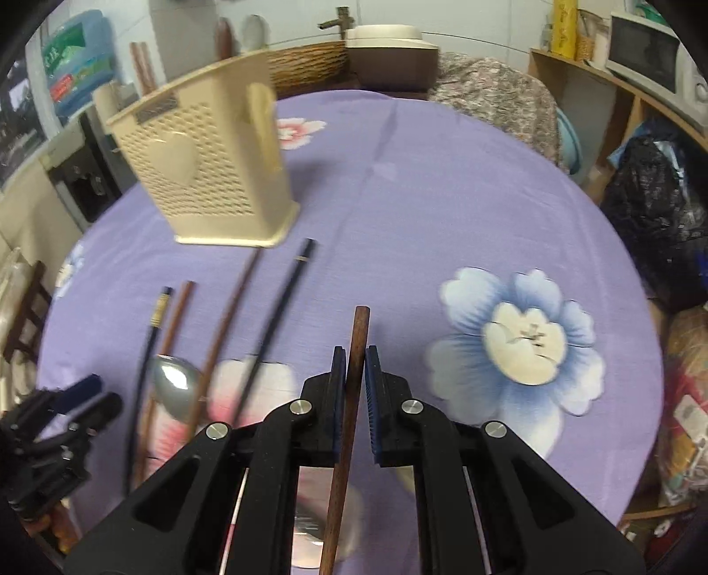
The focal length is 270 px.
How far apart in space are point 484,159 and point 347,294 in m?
0.258

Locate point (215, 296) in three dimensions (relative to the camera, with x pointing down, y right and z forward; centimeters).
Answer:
(0.9, -11.3, 20.0)

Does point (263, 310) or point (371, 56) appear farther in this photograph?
point (371, 56)

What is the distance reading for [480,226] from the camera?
0.722 feet

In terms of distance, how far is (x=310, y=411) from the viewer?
7.0cm

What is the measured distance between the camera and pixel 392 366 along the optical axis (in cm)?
15.7

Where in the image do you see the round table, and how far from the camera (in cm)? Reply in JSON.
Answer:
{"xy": [443, 185], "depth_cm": 26.0}

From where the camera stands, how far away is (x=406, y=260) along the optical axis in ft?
0.671

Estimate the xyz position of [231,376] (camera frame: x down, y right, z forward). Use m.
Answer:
(0.060, -0.081, 0.159)

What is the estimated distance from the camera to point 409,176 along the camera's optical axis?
27.3cm

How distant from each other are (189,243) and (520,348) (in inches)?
12.07

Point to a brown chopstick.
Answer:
(356, 354)

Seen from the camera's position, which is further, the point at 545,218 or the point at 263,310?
the point at 545,218

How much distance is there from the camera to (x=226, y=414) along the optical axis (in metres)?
0.143

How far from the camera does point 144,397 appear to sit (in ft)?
0.487

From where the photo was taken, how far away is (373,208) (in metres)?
0.243

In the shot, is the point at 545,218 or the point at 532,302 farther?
the point at 545,218

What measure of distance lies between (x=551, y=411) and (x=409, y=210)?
0.200 metres

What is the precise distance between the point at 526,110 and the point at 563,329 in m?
0.679
